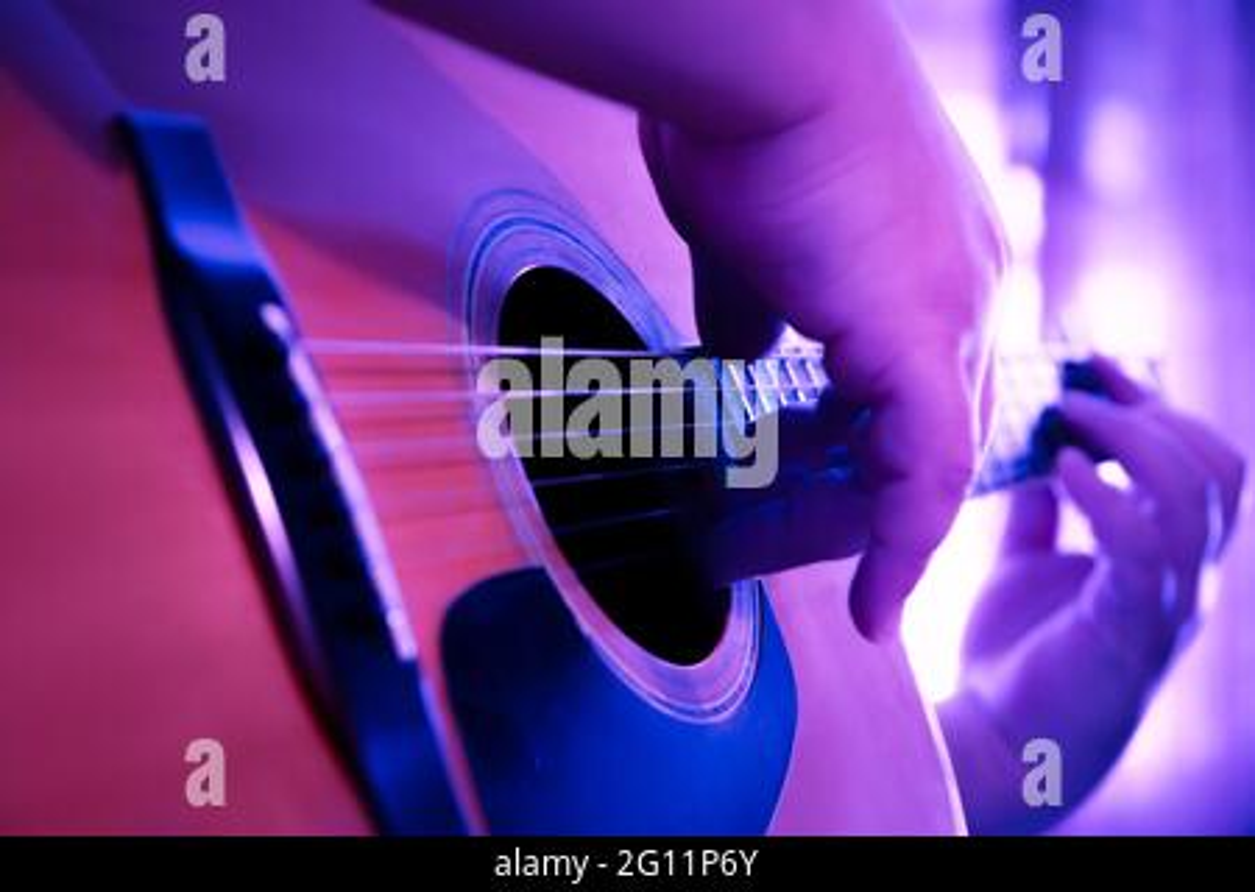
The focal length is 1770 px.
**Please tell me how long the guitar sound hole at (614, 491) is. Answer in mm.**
98 mm

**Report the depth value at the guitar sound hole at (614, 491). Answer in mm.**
407 mm

